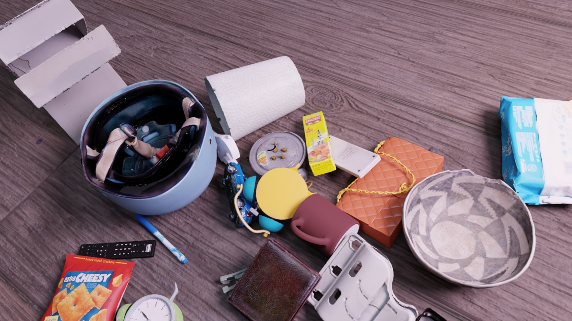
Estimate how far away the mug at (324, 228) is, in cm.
63.3
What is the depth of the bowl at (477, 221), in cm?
60.3
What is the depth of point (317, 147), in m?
0.727
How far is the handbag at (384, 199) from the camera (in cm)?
68.1
